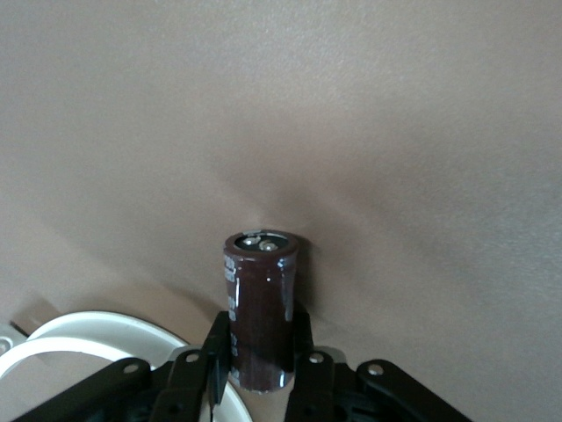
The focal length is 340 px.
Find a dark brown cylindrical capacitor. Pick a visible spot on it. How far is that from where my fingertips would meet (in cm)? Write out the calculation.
Where the fingertips would meet: pixel (262, 343), depth: about 16.4 cm
Dark brown cylindrical capacitor: pixel (260, 257), depth: about 12.3 cm
Forward = object depth - fingertip depth = 12.3 - 16.4 = -4.1 cm
Right of the fingertips: about 0.2 cm
Down from the fingertips: about -4.7 cm
Total distance = sqrt(forward^2 + right^2 + down^2) = sqrt((-4.1)^2 + 0.2^2 + (-4.7)^2) = 6.2 cm
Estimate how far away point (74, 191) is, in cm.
16.6
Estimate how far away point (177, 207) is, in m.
0.156
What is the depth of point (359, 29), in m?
0.120
